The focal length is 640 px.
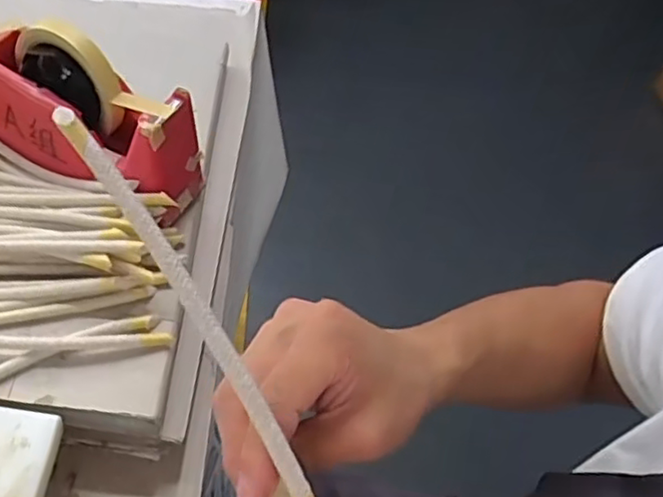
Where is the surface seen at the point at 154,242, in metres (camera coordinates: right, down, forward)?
(-0.072, -0.002, 0.250)

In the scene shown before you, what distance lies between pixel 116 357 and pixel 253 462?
8.00 inches

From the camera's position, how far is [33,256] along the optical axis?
1.477ft

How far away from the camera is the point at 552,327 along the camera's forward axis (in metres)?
0.426

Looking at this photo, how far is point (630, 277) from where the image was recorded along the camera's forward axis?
433mm

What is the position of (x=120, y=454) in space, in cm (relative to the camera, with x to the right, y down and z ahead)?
(-15.5, 15.0, 43.7)

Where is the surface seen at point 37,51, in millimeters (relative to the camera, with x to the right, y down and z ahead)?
(-224, -150, 463)

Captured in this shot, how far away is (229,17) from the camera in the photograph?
0.773 metres

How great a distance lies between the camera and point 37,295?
1.410 ft

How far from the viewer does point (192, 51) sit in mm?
791

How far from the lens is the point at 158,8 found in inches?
29.84

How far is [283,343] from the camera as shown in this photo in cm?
29.3

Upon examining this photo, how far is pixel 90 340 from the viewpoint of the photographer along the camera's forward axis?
0.419 m
